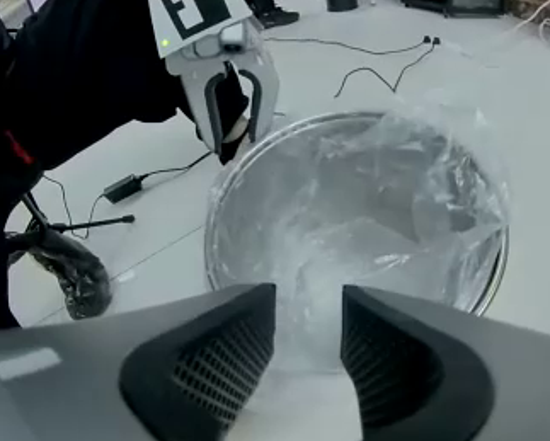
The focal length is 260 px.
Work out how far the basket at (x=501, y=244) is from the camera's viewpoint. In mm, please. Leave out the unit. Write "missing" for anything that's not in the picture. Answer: 141
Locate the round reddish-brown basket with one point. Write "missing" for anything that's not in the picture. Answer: missing
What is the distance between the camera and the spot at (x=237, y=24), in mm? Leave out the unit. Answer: 192
